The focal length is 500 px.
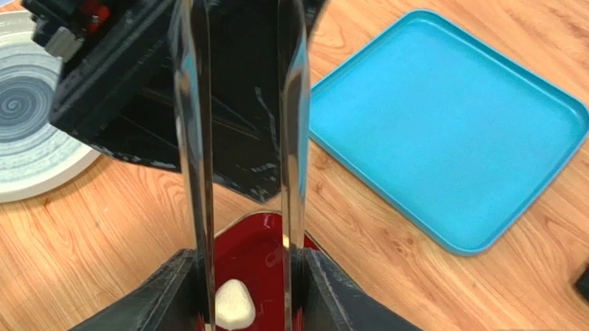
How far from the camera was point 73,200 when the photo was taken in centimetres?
36.2

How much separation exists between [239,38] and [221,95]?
19 mm

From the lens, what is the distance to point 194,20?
0.106 meters

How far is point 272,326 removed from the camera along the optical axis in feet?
1.065

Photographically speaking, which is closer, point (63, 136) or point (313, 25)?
point (313, 25)

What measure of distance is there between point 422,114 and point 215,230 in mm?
200

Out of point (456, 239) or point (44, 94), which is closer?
point (456, 239)

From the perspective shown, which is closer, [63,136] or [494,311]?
[494,311]

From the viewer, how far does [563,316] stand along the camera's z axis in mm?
351

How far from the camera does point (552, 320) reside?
34.9 cm

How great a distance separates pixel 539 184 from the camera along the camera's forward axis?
1.316 feet

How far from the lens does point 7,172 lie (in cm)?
35.8

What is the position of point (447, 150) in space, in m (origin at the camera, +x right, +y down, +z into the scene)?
(0.122, -0.011, 0.413)

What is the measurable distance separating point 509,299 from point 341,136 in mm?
172

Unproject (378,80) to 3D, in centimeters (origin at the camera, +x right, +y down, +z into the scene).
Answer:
(7.2, -7.3, 44.6)

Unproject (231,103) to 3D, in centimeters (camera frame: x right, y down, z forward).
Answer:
(-1.8, -1.8, 14.2)

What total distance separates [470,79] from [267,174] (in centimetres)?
33.8

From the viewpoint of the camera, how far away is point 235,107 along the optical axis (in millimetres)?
143

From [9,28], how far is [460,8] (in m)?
0.420

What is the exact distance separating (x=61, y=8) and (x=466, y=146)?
1.166 ft

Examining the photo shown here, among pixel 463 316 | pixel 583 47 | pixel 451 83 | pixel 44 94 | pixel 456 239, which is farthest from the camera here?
pixel 583 47

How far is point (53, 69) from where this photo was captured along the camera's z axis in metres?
0.413

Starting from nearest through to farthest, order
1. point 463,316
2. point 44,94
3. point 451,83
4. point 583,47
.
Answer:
1. point 463,316
2. point 44,94
3. point 451,83
4. point 583,47
